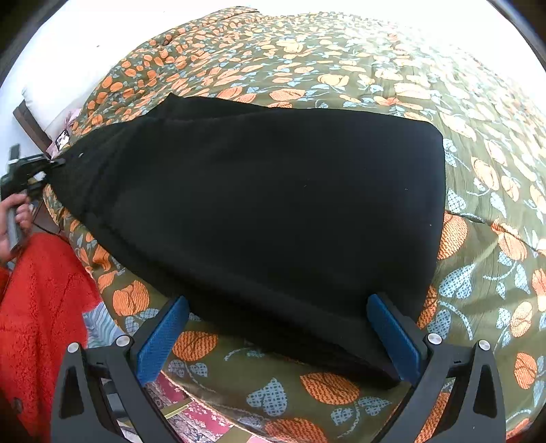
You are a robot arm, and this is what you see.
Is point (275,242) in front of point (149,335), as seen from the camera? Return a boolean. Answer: False
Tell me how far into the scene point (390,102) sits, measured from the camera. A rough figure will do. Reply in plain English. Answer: Estimated at 19 centimeters.
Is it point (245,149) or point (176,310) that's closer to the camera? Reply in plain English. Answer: Point (176,310).
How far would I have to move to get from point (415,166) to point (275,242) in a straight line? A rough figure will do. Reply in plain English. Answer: 10 centimeters
